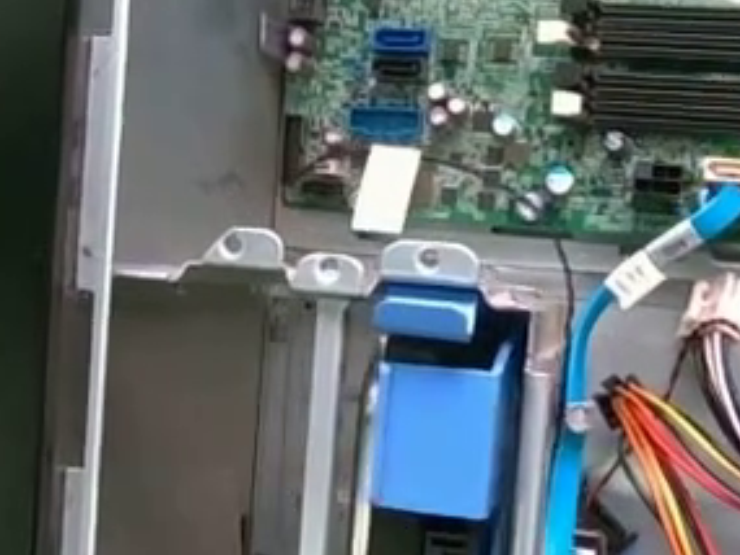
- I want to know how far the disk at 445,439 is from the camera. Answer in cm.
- Roughly 17.9 centimeters.
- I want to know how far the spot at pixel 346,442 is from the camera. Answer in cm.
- Roughly 19.3 centimeters.
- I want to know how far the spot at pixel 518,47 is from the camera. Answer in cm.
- Roughly 31.8 centimeters.
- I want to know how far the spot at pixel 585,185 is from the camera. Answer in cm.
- Roughly 31.2 centimeters.
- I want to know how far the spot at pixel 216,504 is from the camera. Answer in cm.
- Roughly 30.8 centimeters.
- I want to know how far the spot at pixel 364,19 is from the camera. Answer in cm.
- Roughly 32.8 centimeters.
